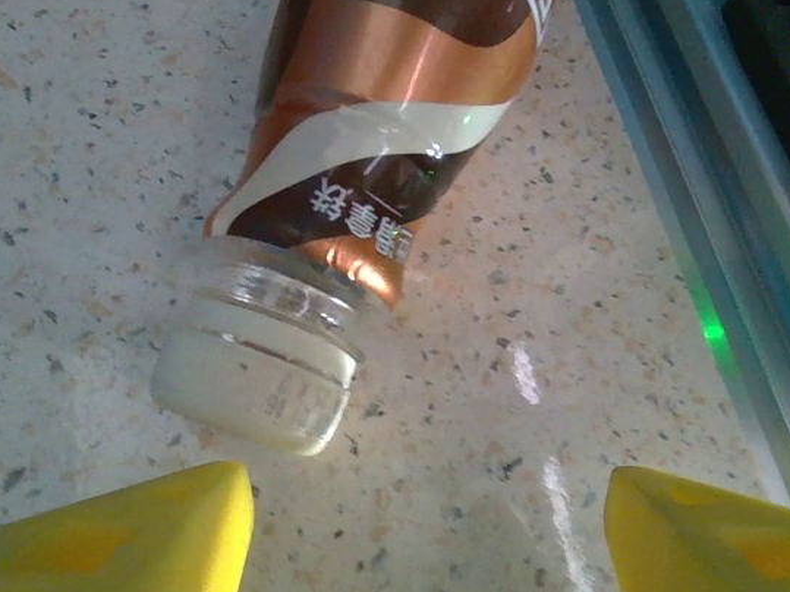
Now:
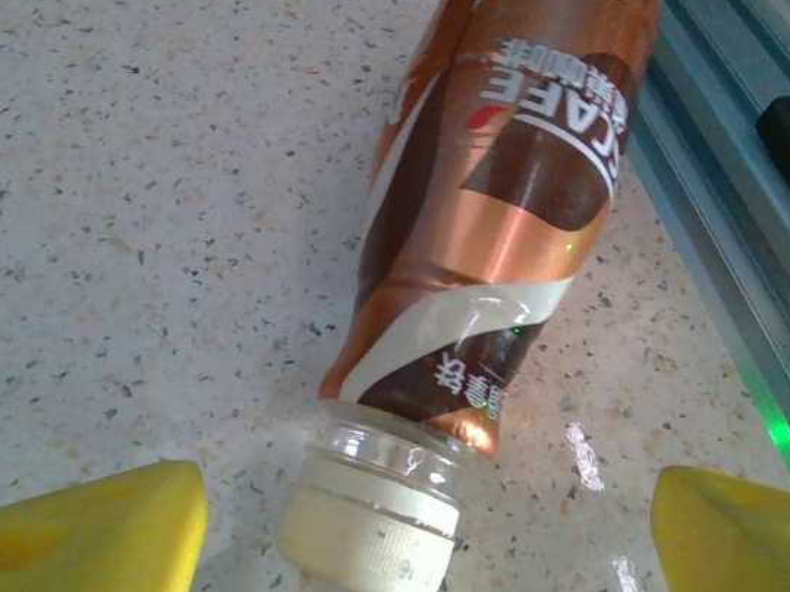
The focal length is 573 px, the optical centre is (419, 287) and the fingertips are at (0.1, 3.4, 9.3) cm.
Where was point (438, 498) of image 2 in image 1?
[330, 342]
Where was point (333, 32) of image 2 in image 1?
out of view
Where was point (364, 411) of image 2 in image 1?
[245, 244]
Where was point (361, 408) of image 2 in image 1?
[241, 241]
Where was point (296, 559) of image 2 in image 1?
[185, 407]
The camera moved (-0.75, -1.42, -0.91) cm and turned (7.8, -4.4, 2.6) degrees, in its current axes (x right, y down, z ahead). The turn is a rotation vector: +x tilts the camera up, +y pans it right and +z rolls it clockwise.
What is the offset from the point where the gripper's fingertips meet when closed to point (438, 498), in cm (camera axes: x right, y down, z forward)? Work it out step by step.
Match in image 1: (330, 342)
Lens distortion: small
Without the rotation = (330, 342) rotated by (-7.8, 4.4, -2.6) degrees = (378, 425)
Disparity in y = 425 - 498 = -73 px
Pixels from centre = 425 - 287 = 138 px
Depth = (focal length · move down - pixels from centre · move ahead) / disparity = (573 · (-1.42) - 138 · (-0.91)) / (-73) = (-813.66 - (-125.58)) / (-73) = -688.08 / (-73) = 9.4 cm
Right of the camera = (x - centre x) · depth / focal length = (438 - 419) · 9.4 / 573 = 0.3 cm
Down from the camera = (y - centre y) · depth / focal length = (498 - 287) · 9.4 / 573 = 3.5 cm
From the fingertips = (right, down, depth) - fingertips = (0.3, 3.5, 9.4) - (0.1, 3.4, 9.3) = (0.2, 0.1, 0.1) cm
Is that point where the fingertips would close? yes
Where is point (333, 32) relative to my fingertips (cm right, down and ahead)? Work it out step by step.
Match in image 1: out of view, so can't triangulate
Depth ≈ 20.4 cm
Right of the camera = (x - centre x) · depth / focal length = (333 - 419) · 20.4 / 573 = -3.1 cm
Down from the camera = (y - centre y) · depth / focal length = (32 - 287) · 20.4 / 573 = -9.1 cm
From the fingertips = (right, down, depth) - fingertips = (-3.1, -9.1, 20.4) - (0.1, 3.4, 9.3) = (-3.2, -12.5, 11.1) cm
Is that point where the fingertips would close? no
